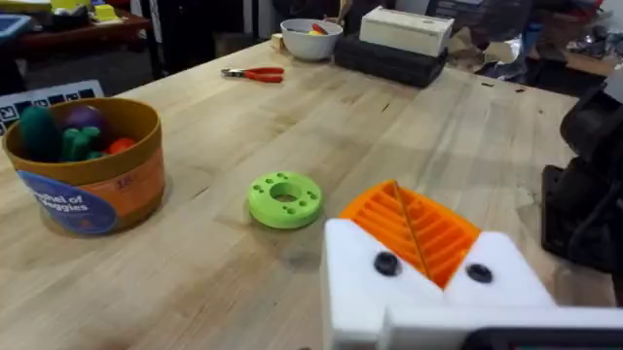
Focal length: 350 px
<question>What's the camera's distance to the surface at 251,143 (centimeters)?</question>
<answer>approximately 54.5 centimeters</answer>
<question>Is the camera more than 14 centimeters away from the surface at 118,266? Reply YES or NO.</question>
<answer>YES</answer>
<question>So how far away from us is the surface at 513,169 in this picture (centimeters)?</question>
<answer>approximately 53.7 centimeters</answer>
